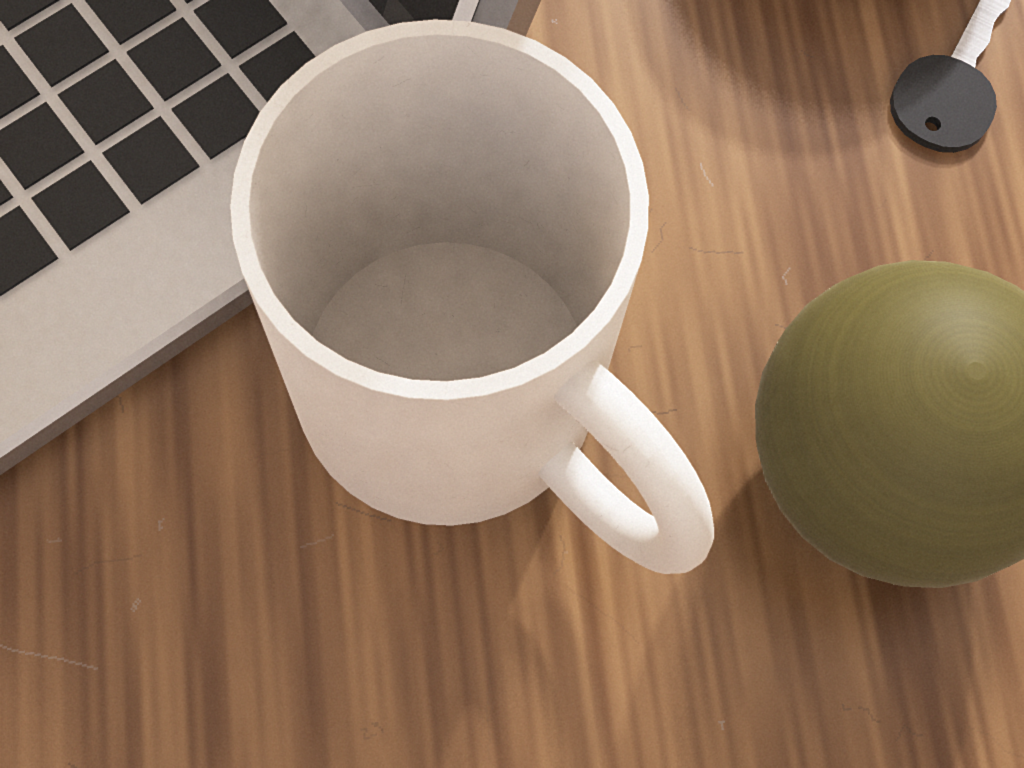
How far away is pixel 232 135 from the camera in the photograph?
1.062ft

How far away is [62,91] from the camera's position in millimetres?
326

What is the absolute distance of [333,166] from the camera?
0.892ft

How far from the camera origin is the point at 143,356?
1.013ft

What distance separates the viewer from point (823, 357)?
0.267 m

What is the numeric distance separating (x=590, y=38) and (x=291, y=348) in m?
0.157

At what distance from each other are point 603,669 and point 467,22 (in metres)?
0.140

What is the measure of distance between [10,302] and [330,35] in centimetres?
9.7

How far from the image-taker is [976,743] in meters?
0.299

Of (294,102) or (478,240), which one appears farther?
(478,240)

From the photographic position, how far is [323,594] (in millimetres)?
304

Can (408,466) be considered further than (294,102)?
Yes

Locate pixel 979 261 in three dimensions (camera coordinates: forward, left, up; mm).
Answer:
(334, -112, 29)

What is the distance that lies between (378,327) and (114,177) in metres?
0.070

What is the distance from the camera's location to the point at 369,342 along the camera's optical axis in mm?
318

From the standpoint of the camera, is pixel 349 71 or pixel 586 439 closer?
pixel 349 71

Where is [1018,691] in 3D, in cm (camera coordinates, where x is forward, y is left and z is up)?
(30.2, -11.0, -6.7)
